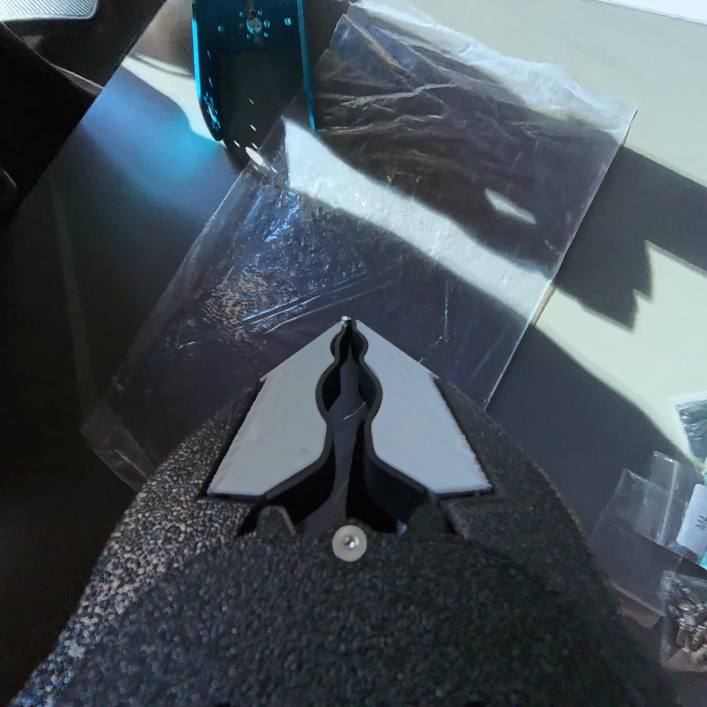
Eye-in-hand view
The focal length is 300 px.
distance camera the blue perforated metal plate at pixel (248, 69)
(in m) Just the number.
0.177
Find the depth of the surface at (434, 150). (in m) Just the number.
0.168
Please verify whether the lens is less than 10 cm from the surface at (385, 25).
No
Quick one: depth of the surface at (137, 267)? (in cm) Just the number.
16.3
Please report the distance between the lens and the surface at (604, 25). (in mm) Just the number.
175
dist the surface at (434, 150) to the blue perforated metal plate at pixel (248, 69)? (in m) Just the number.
0.121
